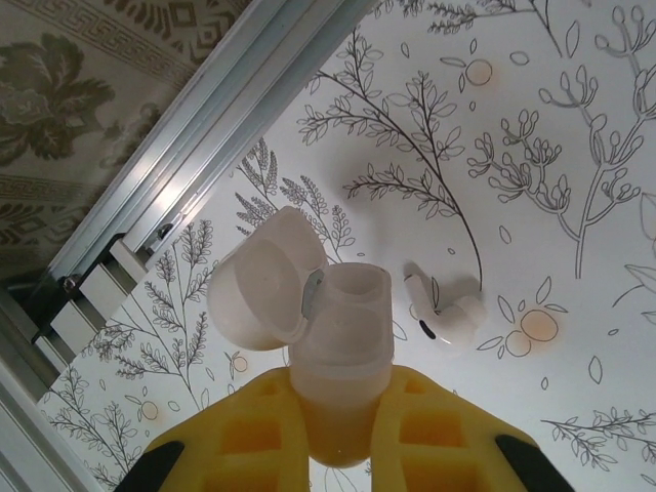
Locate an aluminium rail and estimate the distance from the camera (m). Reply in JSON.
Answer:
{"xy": [195, 154], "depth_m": 0.194}

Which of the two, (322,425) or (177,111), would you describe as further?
(177,111)

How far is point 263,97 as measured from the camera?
6.79 inches

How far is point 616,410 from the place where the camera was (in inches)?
5.57

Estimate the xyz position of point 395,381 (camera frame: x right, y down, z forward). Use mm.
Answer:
(13, 27, 79)

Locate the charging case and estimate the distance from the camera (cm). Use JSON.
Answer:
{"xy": [343, 327], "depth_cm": 8.7}

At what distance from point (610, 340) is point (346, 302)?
0.107 m

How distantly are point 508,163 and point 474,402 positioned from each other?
0.298 feet

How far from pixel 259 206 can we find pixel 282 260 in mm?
77

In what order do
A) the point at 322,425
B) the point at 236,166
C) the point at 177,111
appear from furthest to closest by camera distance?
the point at 177,111 > the point at 236,166 > the point at 322,425

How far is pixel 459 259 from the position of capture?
0.150m

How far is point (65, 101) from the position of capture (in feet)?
0.581

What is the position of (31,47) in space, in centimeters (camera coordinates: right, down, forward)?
(-11.4, -7.5, 15.0)

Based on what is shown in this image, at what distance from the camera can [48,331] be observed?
0.220 metres

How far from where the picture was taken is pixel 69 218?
234 millimetres

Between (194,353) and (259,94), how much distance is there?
11.9 cm

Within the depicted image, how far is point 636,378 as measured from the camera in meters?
0.139

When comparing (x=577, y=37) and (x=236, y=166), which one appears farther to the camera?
(x=236, y=166)

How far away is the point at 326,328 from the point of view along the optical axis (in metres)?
0.085
